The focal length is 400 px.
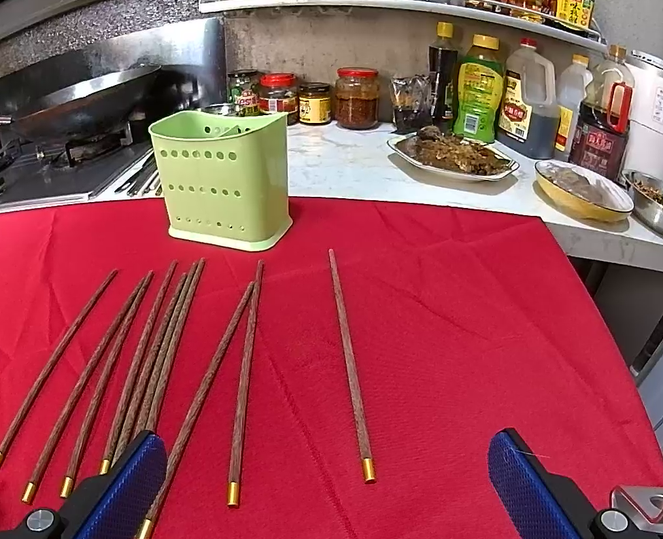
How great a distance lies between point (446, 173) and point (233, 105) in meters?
0.492

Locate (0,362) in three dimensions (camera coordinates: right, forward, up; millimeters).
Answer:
(-325, 289, -78)

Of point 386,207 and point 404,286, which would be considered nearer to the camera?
point 404,286

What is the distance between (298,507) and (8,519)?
0.708ft

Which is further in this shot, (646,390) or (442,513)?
(646,390)

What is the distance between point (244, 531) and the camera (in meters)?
0.197

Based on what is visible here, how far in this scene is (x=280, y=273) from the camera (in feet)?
1.317

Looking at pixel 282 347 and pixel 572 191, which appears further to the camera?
pixel 572 191

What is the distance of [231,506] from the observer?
0.682 feet

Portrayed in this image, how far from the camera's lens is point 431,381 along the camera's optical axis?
29.4 cm

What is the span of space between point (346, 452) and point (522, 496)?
0.181 metres

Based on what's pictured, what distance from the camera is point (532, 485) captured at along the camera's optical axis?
7.6 centimetres

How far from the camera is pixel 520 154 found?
777 mm

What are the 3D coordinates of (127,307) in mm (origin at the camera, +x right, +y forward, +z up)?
(-197, 354, -32)

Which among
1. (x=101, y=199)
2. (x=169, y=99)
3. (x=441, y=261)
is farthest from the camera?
(x=169, y=99)

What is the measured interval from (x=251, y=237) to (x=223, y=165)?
0.281 ft

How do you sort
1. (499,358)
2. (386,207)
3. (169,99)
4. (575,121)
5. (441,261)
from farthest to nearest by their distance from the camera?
(169,99), (575,121), (386,207), (441,261), (499,358)

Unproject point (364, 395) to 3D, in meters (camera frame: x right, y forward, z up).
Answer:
(0.024, 0.283, -0.091)

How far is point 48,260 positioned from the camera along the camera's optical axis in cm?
42.7

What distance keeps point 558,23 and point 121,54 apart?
97.4cm

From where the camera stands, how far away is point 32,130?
570 millimetres

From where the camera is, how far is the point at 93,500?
6.6cm

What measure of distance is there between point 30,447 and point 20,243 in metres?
0.379
